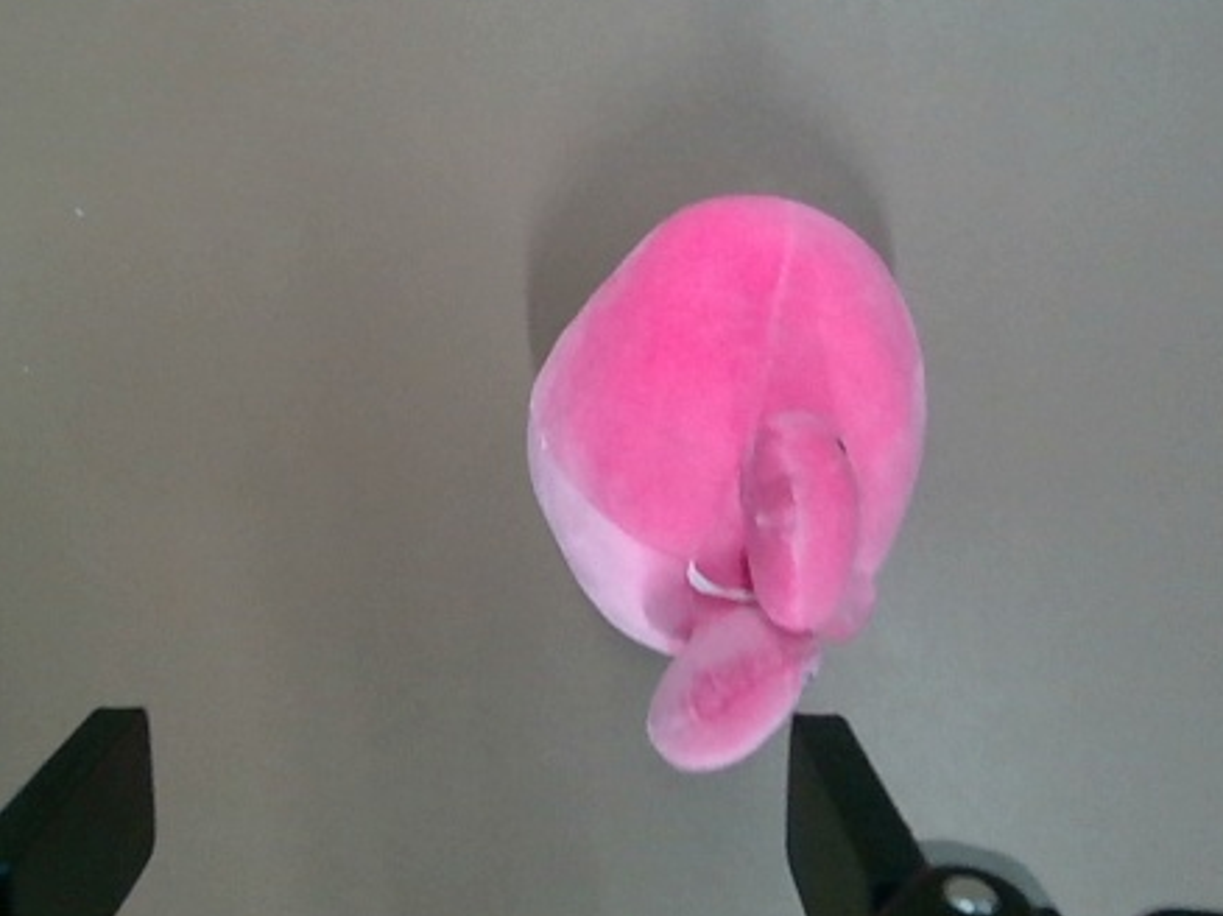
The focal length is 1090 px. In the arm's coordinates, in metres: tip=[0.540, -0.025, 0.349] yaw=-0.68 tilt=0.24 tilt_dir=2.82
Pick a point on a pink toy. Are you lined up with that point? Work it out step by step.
Pink toy: pixel (730, 400)
Going straight down, the gripper lands at: (649, 450)
Error right in the picture ~ 0.027 m
Error up in the picture ~ 0.017 m
Picture right, in the arm's axes = (cos(yaw), sin(yaw)) = (cos(-0.68), sin(-0.68)) = (0.778, -0.629)
Picture up, in the arm's axes = (-sin(yaw), cos(yaw)) = (0.629, 0.778)
Move = error right * picture right + error up * picture up = 0.027 * (0.778, -0.629) + 0.017 * (0.629, 0.778) = (0.032, -0.004) m
Goal = tip + move = (0.540, -0.025) + (0.032, -0.004) = (0.572, -0.029) m
Length of the move = sqrt(0.032**2 + (-0.004)**2) = 0.032 m
Lined up (within 0.02 m)? 0.032 >= 0.02, so no
